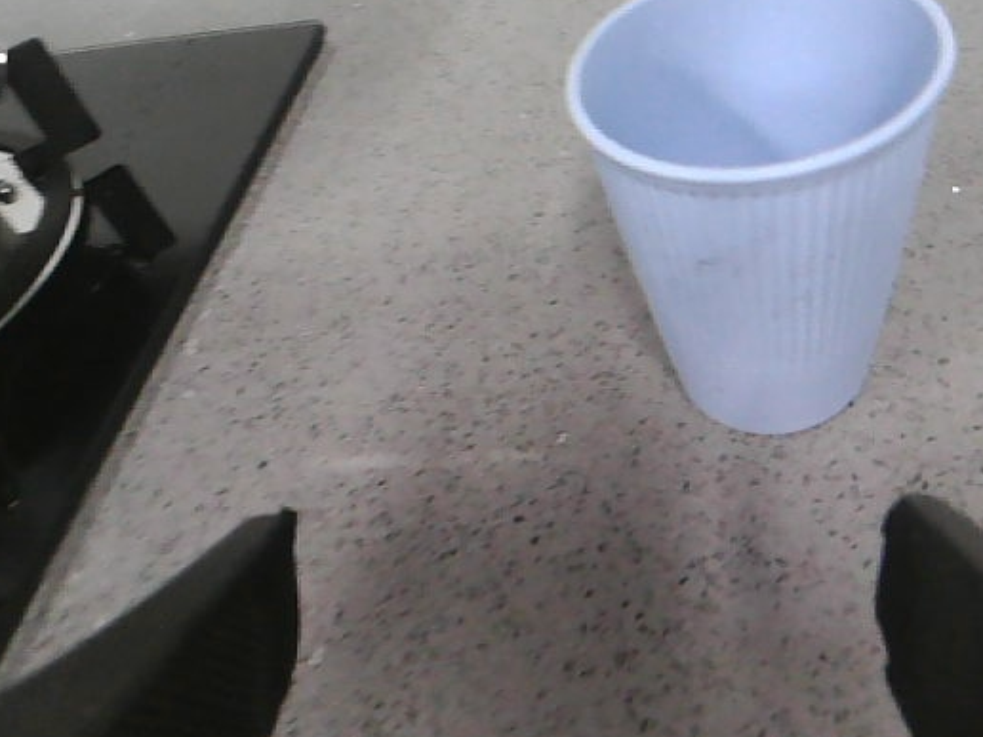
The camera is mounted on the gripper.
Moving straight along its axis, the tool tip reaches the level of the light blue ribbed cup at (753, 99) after 15.2cm.
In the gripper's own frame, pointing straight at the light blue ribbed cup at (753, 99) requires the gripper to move up.
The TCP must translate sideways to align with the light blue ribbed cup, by 4.4cm right.
